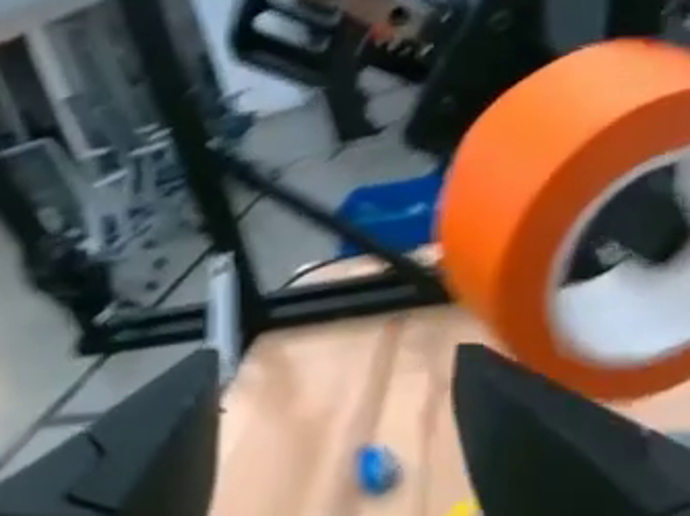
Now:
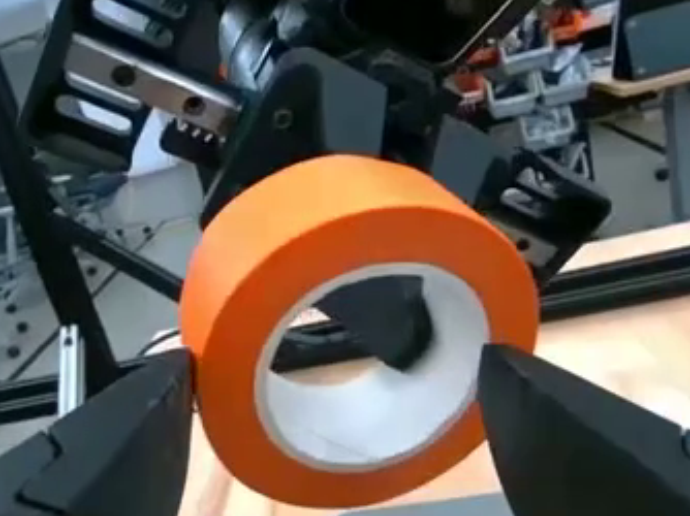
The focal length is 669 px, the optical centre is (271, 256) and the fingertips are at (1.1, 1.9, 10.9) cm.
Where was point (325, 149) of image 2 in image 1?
[555, 49]
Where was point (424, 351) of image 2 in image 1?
[685, 245]
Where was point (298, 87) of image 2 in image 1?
out of view
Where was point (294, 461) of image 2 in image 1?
[569, 360]
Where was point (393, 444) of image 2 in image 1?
[661, 341]
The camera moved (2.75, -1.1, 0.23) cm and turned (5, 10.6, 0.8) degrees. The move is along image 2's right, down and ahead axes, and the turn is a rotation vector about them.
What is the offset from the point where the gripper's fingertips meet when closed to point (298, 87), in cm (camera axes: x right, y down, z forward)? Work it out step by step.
Match in image 1: out of view, so can't triangulate
Depth ≈ 16.8 cm
Right of the camera = (x - centre x) * depth / focal length = (298 - 271) * 16.8 / 669 = 0.7 cm
Down from the camera = (y - centre y) * depth / focal length = (87 - 256) * 16.8 / 669 = -4.2 cm
From the fingertips = (right, down, depth) - fingertips = (0.7, -4.2, 16.8) - (1.1, 1.9, 10.9) = (-0.4, -6.1, 5.9) cm
Would the fingertips close on that exact spot? no
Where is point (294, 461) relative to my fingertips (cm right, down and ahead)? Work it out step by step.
Match in image 1: (569, 360)
Lens distortion: small
Without the rotation = (569, 360) rotated by (-5, -10.6, -0.8) degrees = (436, 409)
Parallax in x = 436 - 294 = 142 px
Pixels from centre = 436 - 271 = 165 px
Depth = (focal length * move right - pixels from centre * move ahead) / parallax = (669 * 2.75 - 165 * 0.23) / 142 = (1839.75 - 37.95) / 142 = 1801.8 / 142 = 12.7 cm
Right of the camera = (x - centre x) * depth / focal length = (294 - 271) * 12.7 / 669 = 0.4 cm
Down from the camera = (y - centre y) * depth / focal length = (461 - 256) * 12.7 / 669 = 3.9 cm
From the fingertips = (right, down, depth) - fingertips = (0.4, 3.9, 12.7) - (1.1, 1.9, 10.9) = (-0.7, 2.0, 1.8) cm
Would the fingertips close on that exact spot? no
